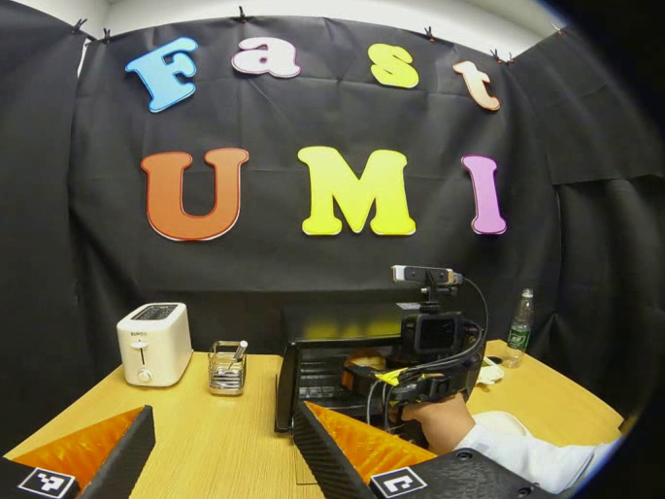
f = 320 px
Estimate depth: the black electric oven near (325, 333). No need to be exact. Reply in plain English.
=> Estimated at 43 centimeters.
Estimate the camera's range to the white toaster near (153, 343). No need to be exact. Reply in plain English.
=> Close to 49 centimeters.
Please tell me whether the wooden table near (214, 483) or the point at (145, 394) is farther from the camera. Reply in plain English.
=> The farther one is the point at (145, 394).
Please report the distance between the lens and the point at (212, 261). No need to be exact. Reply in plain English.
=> Around 79 centimeters.
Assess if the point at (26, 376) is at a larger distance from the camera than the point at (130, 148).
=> no
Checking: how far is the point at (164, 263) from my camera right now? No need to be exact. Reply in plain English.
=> Approximately 77 centimeters.
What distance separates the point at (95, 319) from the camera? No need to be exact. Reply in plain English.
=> 73 centimeters, roughly.
